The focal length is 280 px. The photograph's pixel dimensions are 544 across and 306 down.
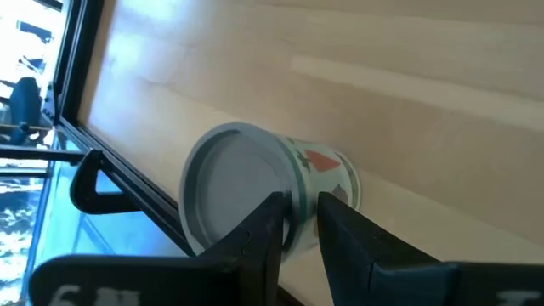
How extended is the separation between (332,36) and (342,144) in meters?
0.075

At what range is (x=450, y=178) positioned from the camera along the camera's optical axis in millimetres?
142

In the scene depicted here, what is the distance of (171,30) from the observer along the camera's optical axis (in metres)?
0.308

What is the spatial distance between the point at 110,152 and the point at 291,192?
0.335 m

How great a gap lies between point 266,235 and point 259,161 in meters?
0.050

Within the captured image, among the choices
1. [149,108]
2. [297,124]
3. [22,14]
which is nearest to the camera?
[297,124]

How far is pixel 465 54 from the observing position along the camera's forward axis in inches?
5.59

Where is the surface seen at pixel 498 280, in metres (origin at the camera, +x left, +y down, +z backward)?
(-0.029, 0.016, -0.035)

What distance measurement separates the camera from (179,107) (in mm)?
287

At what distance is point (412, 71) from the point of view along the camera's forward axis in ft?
0.514

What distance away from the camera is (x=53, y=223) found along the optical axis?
2719 mm

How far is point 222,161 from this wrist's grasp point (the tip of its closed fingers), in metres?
0.042

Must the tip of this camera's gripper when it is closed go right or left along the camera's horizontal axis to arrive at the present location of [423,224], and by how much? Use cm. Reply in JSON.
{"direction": "right", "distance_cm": 7.1}

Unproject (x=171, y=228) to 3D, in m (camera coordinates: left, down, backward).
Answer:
(0.096, 0.067, -0.254)

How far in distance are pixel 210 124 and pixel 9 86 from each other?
109.50 inches

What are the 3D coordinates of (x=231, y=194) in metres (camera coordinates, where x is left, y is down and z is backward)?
(0.019, 0.017, -0.125)

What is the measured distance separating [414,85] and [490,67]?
0.035 m

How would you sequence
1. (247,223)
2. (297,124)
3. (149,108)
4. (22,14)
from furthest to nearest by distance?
1. (22,14)
2. (149,108)
3. (297,124)
4. (247,223)

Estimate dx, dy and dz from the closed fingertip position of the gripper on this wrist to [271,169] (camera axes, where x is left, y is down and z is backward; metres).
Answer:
(0.011, -0.014, -0.003)

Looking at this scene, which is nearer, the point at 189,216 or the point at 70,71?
the point at 189,216

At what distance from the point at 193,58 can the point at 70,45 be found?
28.3 cm

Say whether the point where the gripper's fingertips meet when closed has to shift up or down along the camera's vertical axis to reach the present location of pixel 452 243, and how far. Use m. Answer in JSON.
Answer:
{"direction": "down", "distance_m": 0.026}

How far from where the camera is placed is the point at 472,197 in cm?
13.6

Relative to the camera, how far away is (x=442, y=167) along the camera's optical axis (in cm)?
14.5

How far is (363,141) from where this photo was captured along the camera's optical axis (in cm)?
17.0

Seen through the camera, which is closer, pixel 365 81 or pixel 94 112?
pixel 365 81

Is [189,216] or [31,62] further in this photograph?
[31,62]
